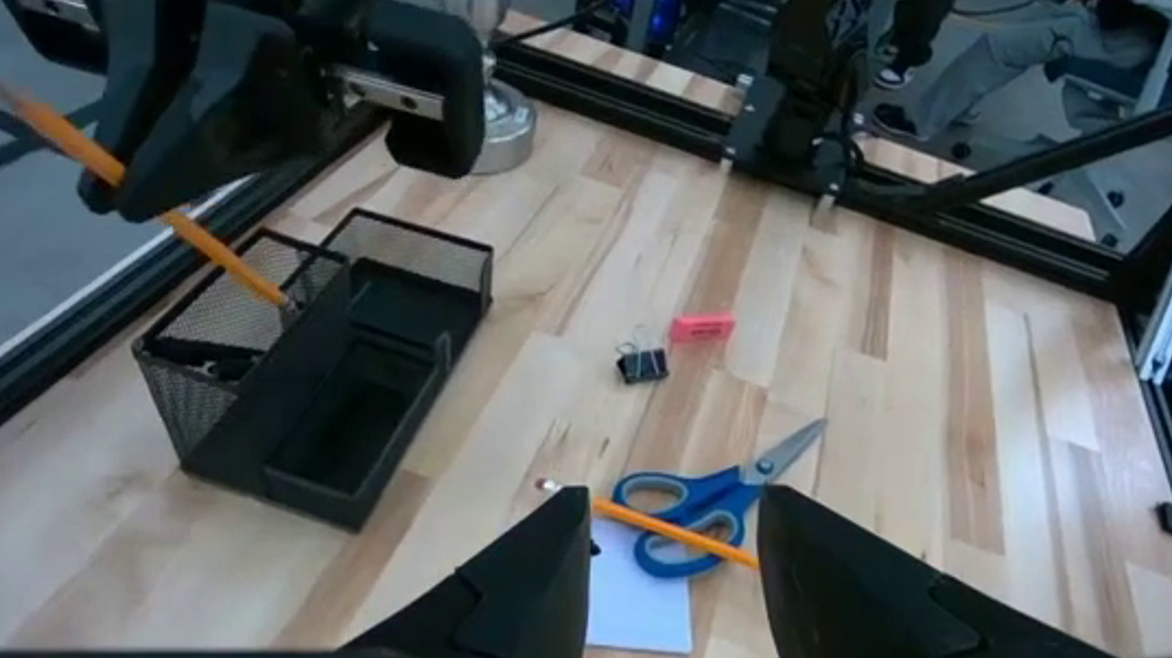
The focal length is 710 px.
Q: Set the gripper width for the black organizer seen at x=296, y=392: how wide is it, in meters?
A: 0.133 m.
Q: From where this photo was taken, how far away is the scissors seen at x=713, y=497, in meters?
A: 0.439 m.
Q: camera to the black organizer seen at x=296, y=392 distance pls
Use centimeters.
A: 38.0 cm.
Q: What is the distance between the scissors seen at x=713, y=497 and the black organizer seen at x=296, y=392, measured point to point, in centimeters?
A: 24.8 cm.
